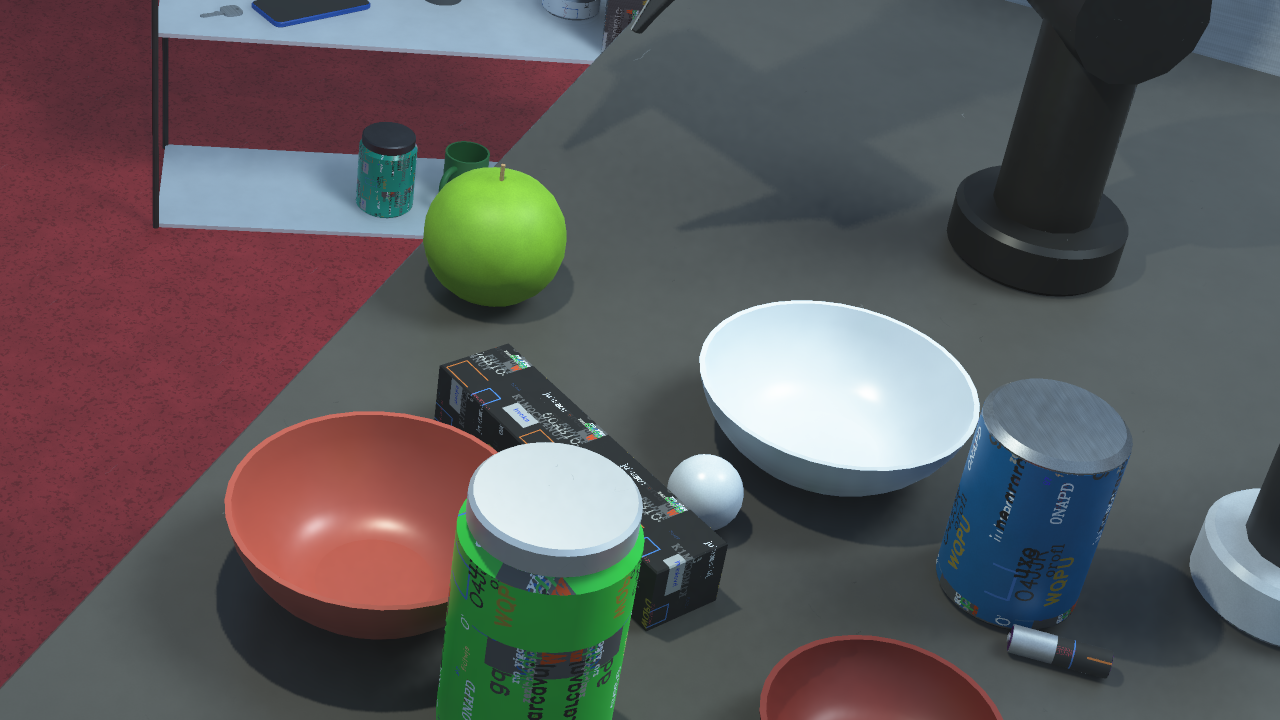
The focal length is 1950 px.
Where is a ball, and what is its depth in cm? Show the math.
Pixel: (708, 488)
Opposite edges: (683, 462), (737, 511)
Size in pixels = sqrt((737 - 683)**2 + (511 - 462)**2) = 73 px
Physical size ~ 3.7 cm
Distance = focal length * physical size / size in pixels = 1950 * 3.7 / 73 = 98.8 cm
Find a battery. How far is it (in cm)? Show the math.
Pixel: (1060, 651)
Opposite edges: (1007, 637), (1111, 665)
Size in pixels = sqrt((1111 - 1007)**2 + (665 - 637)**2) = 108 px
Physical size ~ 5.2 cm
Distance = focal length * physical size / size in pixels = 1950 * 5.2 / 108 = 93.9 cm
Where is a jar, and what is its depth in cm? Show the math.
Pixel: (541, 587)
Opposite edges: (451, 576), (634, 596)
Size in pixels = sqrt((634 - 451)**2 + (596 - 576)**2) = 184 px
Physical size ~ 7.6 cm
Distance = focal length * physical size / size in pixels = 1950 * 7.6 / 184 = 80.5 cm
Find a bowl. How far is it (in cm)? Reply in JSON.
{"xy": [355, 519], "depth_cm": 97.1}
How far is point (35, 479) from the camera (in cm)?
233.7
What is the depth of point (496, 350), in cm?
105.0
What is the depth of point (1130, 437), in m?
0.95
